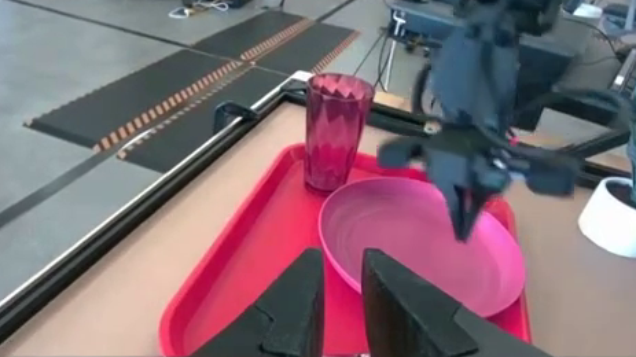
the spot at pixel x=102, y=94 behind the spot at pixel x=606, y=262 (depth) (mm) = 2139
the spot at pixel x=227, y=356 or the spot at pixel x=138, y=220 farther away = spot at pixel x=138, y=220
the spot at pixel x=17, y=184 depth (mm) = 1966
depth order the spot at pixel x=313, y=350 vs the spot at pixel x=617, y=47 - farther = spot at pixel x=617, y=47
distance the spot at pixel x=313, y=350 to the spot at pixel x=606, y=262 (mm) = 681
